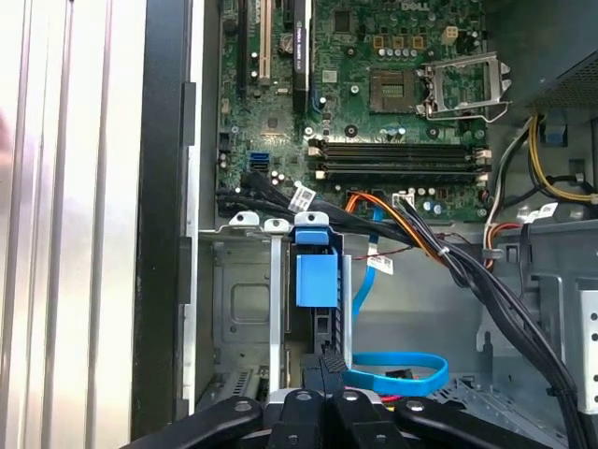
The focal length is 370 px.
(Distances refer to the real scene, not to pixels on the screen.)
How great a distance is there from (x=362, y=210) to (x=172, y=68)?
0.18 metres

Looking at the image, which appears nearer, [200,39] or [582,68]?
[200,39]

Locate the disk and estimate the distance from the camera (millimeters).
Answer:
(313, 275), 186 millimeters

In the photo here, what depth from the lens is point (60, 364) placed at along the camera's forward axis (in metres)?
0.33

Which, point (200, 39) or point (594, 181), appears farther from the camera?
point (594, 181)

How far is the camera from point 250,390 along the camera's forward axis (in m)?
0.27

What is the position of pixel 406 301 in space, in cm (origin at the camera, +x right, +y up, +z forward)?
(10.2, -6.7, 34.5)

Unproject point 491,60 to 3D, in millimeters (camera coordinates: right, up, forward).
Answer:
(169, 148, 319)

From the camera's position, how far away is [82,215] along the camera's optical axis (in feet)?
1.13

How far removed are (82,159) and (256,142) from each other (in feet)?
0.55

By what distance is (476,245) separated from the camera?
0.34 metres

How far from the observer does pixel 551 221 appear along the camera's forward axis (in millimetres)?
249

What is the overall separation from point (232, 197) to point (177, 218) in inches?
4.71

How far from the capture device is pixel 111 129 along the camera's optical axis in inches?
13.85

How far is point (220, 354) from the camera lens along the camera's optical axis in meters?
0.33

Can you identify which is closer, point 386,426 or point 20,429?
point 386,426

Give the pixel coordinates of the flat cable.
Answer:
(403, 385)

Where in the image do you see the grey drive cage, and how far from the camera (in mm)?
(234, 310), 337 mm

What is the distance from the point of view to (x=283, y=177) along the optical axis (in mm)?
323

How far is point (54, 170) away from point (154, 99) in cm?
23.8
